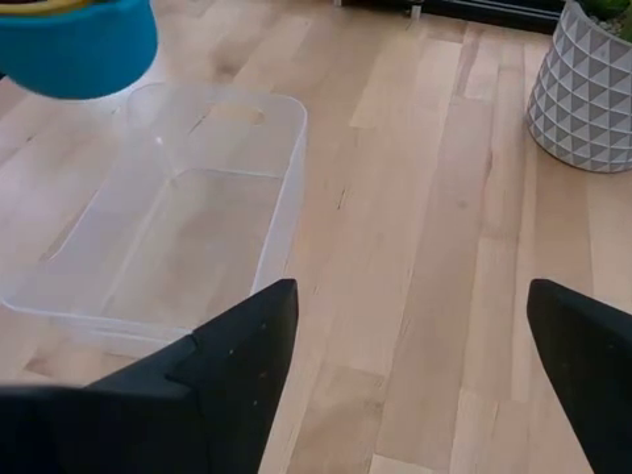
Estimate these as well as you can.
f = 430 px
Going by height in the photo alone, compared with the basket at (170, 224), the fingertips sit lower.
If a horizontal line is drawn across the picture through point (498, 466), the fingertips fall above it.
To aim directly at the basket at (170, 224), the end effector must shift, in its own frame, down.
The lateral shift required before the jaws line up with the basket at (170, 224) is 17.9 cm left.
